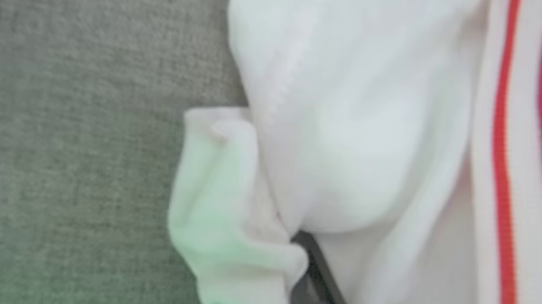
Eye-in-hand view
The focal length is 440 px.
Please tell me the depth of the spot at pixel column 161, row 263 as seen from the camera.
A) 42 millimeters B) 81 millimeters
B
how far apart the spot at pixel column 147, row 302 and the spot at pixel column 63, row 41
A) 82 millimeters B) 136 millimeters C) 30 millimeters D) 49 millimeters
D
Estimate the distance from the camera to the spot at pixel column 147, row 302.
A) 18 millimeters B) 79 millimeters C) 49 millimeters D) 30 millimeters
B
Depth of the spot at pixel column 105, row 94 from the viewer?
A) 43 millimeters B) 81 millimeters C) 151 millimeters
B
Looking at this photo, what's the depth of the spot at pixel column 63, row 41?
A) 80 millimeters B) 39 millimeters
A
Checking: how far is the spot at pixel column 144, row 83 from my camera right now?
A) 42 millimeters B) 82 millimeters
B
How far off is the spot at pixel column 248, row 262 from whoever took this picture?
A) 46 millimeters B) 128 millimeters C) 213 millimeters D) 77 millimeters
D
How far away does the spot at pixel column 227, row 243 sit from the point where this was shot?
A) 39 millimeters B) 76 millimeters C) 20 millimeters D) 150 millimeters
B
